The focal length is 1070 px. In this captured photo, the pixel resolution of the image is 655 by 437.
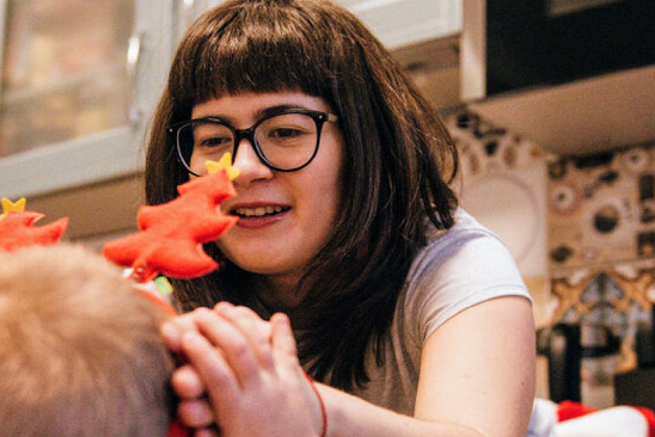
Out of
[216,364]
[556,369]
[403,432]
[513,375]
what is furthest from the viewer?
[556,369]

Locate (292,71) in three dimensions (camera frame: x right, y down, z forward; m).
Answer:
(-0.03, -0.14, 1.02)

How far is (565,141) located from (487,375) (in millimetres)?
1202

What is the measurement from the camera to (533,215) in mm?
2064

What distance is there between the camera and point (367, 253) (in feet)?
3.35

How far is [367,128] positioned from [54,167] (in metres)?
1.37

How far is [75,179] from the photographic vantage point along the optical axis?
2228mm

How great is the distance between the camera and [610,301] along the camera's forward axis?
6.39 ft

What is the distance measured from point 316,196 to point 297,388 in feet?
1.42

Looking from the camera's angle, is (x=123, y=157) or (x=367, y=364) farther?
(x=123, y=157)

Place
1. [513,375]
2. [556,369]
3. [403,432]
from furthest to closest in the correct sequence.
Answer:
[556,369], [513,375], [403,432]

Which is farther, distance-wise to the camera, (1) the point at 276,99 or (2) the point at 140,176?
(2) the point at 140,176

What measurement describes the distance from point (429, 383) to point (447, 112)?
1.42 meters

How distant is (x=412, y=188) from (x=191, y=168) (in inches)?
8.5

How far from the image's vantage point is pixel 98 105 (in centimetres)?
232

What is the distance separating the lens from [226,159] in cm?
89

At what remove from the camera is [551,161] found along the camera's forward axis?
6.79ft

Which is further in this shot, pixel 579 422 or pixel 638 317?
pixel 638 317

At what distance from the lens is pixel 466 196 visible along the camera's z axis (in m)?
2.17

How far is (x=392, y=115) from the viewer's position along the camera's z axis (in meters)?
1.07

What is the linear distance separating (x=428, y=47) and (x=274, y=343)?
1343 mm

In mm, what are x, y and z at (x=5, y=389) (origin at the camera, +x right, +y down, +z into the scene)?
(-165, 87, 534)

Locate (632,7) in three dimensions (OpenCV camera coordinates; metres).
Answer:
(0.46, -0.32, 1.68)
